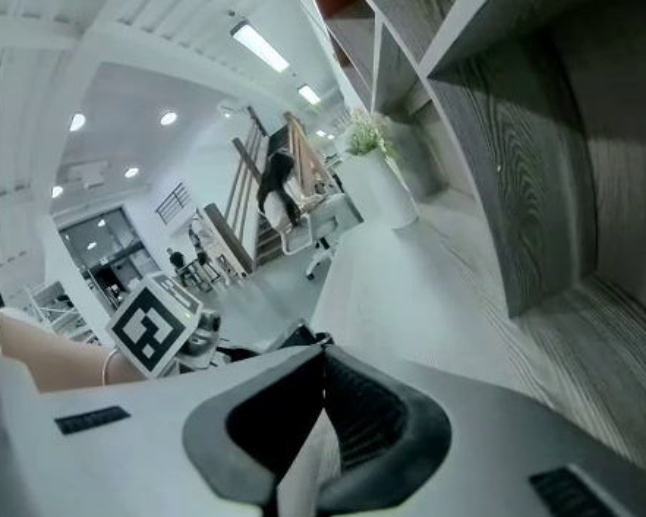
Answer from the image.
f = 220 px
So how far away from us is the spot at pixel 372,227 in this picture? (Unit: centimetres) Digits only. 77.5
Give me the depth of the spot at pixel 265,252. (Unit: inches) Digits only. 133.7
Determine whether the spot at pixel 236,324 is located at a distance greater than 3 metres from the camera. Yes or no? No
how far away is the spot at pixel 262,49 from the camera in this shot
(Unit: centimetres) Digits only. 167.3
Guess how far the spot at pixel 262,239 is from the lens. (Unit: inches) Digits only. 139.3
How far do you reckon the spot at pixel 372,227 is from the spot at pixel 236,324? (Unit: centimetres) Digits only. 165.5
